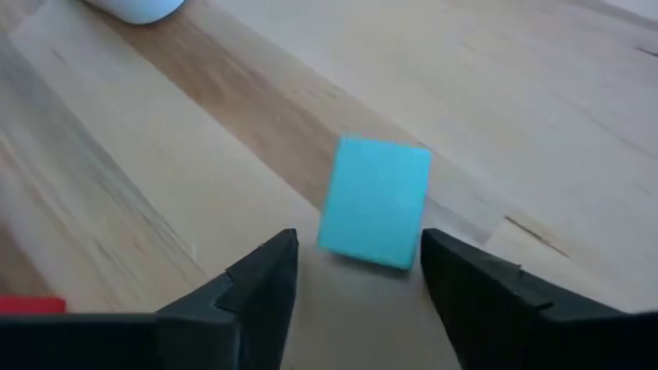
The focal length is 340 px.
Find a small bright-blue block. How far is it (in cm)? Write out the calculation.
Location: (377, 188)
Opposite edges: (363, 259), (388, 141)
Apparent size = √((388 - 363)² + (259 - 141)²) = 121 px
True size ≈ 3.6 cm
Distance = focal length · true size / apparent size = 340 · 3.6 / 121 = 10.1 cm
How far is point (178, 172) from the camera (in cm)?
13.9
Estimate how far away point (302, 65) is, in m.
0.14
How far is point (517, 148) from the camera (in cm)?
11.4
